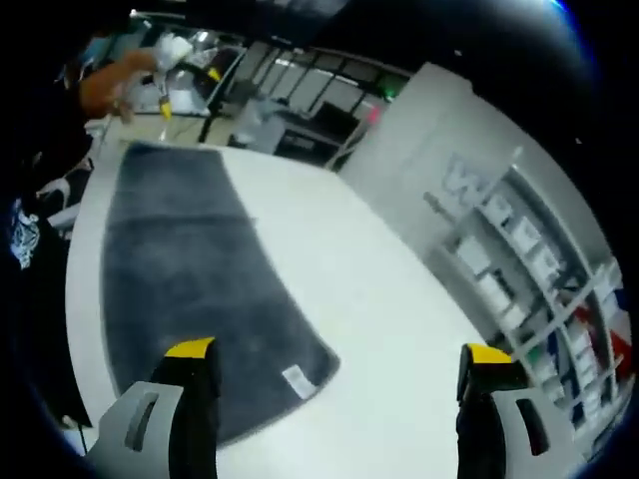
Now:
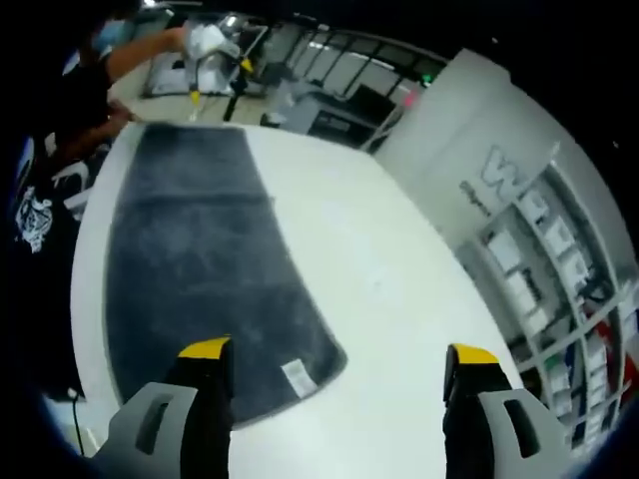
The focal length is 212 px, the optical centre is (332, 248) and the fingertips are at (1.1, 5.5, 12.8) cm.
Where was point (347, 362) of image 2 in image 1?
[340, 364]
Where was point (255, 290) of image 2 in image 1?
[247, 304]
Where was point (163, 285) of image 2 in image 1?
[160, 302]
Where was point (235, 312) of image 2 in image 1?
[231, 325]
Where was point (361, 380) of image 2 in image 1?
[355, 381]
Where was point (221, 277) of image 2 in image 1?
[214, 293]
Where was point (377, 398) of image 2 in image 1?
[372, 396]
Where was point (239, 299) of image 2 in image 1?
[233, 313]
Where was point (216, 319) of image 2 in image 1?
[214, 332]
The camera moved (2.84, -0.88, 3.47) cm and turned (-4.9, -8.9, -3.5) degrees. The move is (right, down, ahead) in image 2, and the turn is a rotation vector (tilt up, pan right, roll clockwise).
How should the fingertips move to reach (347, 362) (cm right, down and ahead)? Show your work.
Same point in image 1: (340, 364)
Lens distortion: too large to triangulate
Depth ≈ 30.4 cm
Right of the camera ≈ 2.5 cm
Down from the camera ≈ 18.3 cm
Offset = (right, down, depth) - fingertips = (2.5, 18.3, 30.4) - (1.1, 5.5, 12.8) = (1.4, 12.8, 17.6) cm
Between the fingers? no
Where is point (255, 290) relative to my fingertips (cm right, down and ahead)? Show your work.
Same point in image 1: (247, 304)
Lens distortion: too large to triangulate
Depth ≈ 30.5 cm
Right of the camera ≈ -11.8 cm
Down from the camera ≈ 6.5 cm
Offset = (right, down, depth) - fingertips = (-11.8, 6.5, 30.5) - (1.1, 5.5, 12.8) = (-12.9, 1.0, 17.7) cm
Between the fingers? no
